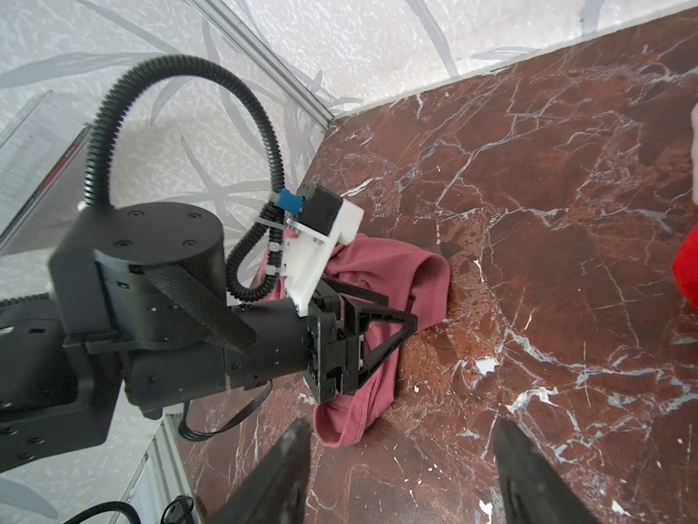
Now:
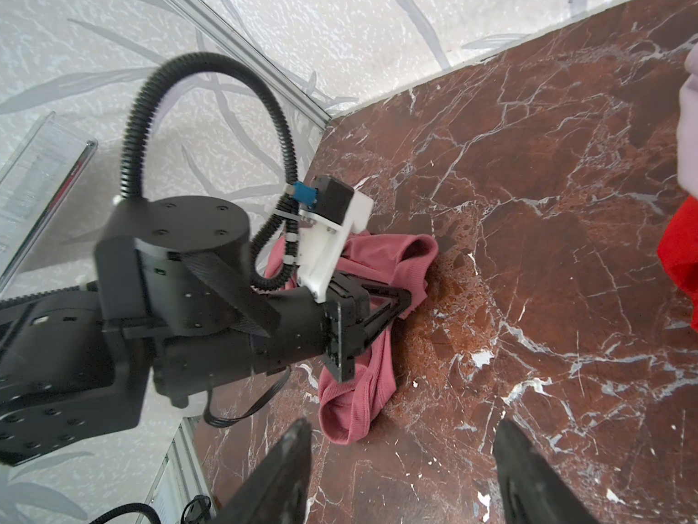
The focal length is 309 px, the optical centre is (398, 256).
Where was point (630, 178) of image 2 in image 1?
[639, 195]
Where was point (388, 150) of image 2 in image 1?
[393, 153]
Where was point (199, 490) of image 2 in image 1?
[181, 491]
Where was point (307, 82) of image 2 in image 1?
[313, 79]
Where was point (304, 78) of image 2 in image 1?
[309, 76]
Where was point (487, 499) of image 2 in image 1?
[489, 507]
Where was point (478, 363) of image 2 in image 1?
[483, 370]
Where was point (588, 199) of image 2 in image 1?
[597, 213]
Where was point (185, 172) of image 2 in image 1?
[183, 162]
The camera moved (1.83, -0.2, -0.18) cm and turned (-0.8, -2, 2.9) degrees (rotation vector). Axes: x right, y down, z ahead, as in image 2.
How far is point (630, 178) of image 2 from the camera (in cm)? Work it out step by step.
In image 1: (639, 195)
Lens distortion: small
Without the rotation = (639, 195) rotated by (0.8, 2, -2.9) degrees = (654, 176)
Parallax in x = 654 - 630 = 24 px
Pixels from centre = 654 - 398 = 256 px
Depth = (focal length × move right - pixels from centre × move ahead) / parallax = (309 × 1.83 - 256 × (-0.18)) / 24 = (565.47 - (-46.08)) / 24 = 611.55 / 24 = 25.5 cm
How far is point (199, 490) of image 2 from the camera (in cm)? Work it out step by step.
In image 1: (181, 491)
Lens distortion: small, but non-square pixels can throw off triangulation
Estimated depth ≈ 51.7 cm
